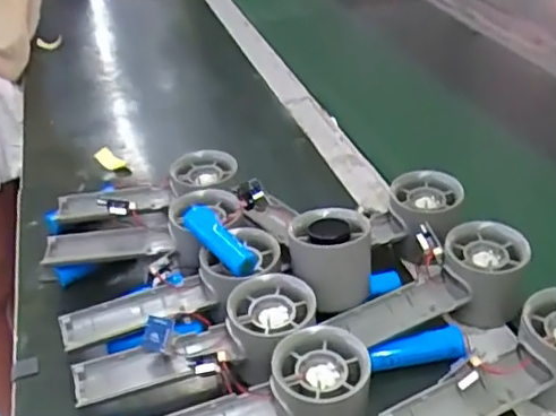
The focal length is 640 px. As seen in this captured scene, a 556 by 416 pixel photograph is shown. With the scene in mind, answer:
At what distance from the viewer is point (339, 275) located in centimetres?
45.5

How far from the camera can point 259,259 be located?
1.508ft

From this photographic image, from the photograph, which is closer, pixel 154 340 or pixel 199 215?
pixel 154 340

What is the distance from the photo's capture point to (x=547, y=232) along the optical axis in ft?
4.297

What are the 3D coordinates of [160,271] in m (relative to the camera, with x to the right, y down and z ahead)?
(-0.088, 0.048, 0.476)

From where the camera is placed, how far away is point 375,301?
447 mm

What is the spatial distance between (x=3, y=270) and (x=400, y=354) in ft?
2.265

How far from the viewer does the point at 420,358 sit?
0.429m

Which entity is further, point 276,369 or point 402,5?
point 402,5

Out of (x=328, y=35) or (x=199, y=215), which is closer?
(x=199, y=215)

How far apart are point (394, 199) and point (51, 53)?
68.1cm

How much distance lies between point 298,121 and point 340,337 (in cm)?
37.0

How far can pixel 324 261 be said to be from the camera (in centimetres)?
44.0

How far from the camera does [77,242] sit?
512mm

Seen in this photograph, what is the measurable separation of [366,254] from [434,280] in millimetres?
55

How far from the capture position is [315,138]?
2.277 feet

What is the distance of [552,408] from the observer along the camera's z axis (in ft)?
1.317

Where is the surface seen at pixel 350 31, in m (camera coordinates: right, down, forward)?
(0.122, -0.299, 1.075)

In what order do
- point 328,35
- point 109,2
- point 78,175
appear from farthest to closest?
point 109,2 → point 328,35 → point 78,175

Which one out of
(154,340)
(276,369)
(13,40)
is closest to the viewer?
(276,369)

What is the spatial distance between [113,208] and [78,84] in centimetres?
36.2

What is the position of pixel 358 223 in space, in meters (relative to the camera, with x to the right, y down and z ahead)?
(0.057, 0.011, 0.454)

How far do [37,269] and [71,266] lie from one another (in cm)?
4.1
